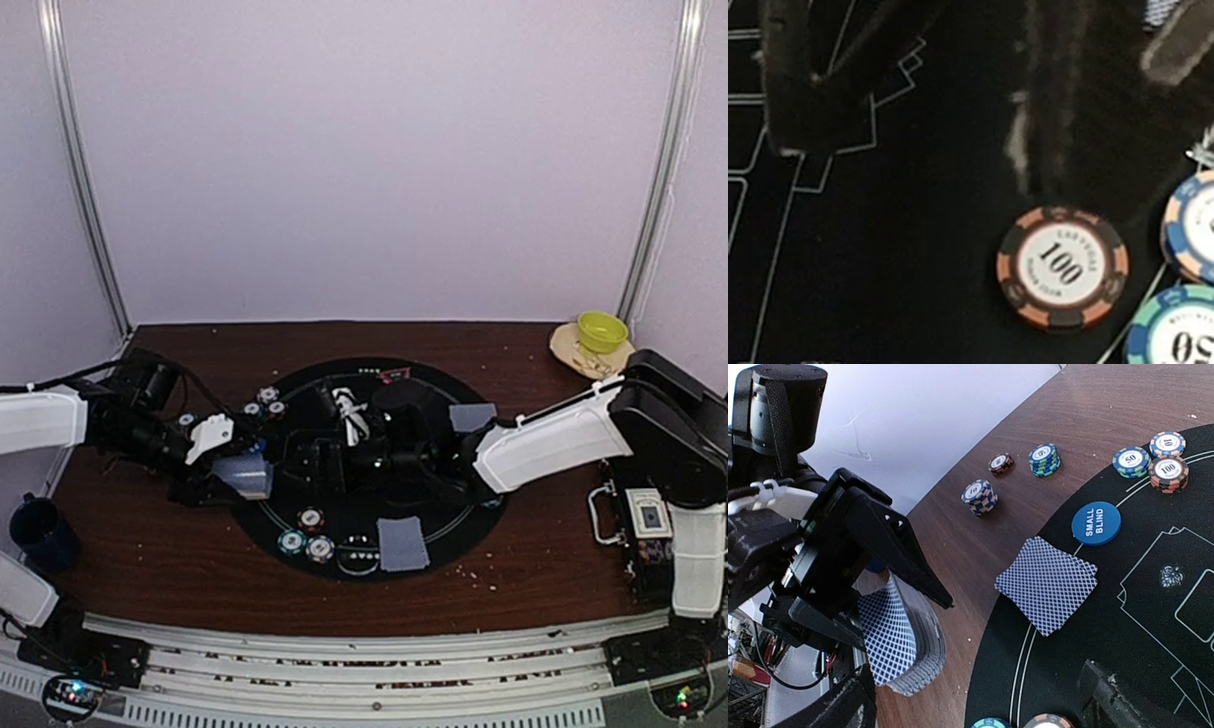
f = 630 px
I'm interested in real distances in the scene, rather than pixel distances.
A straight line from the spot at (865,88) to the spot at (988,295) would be 8 centimeters long.
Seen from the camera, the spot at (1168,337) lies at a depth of 17 centimeters.
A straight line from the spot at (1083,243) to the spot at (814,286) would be 9 centimeters long.
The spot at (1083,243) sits 19 centimeters from the camera.
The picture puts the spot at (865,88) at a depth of 14 centimeters.
